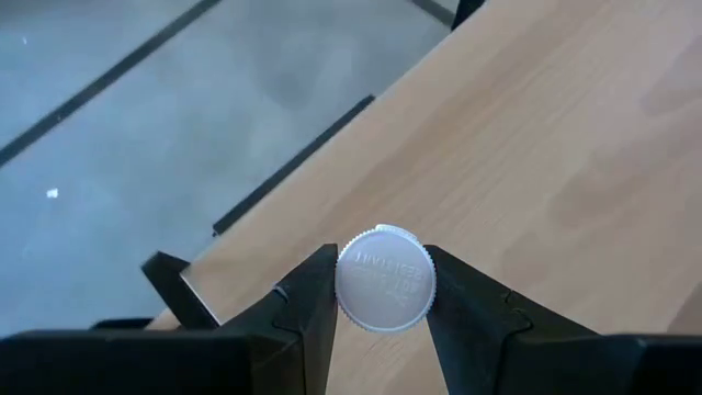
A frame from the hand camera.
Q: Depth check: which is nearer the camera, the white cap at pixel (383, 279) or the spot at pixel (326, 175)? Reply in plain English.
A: The closer one is the white cap at pixel (383, 279).
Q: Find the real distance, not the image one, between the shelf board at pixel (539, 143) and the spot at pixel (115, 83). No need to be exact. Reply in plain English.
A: Roughly 66 inches in a straight line.
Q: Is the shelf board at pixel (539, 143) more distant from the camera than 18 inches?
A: No.
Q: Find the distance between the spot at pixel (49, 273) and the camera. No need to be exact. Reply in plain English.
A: 48 inches.
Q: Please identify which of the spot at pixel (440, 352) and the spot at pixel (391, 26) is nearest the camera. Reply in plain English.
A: The spot at pixel (440, 352), I think.
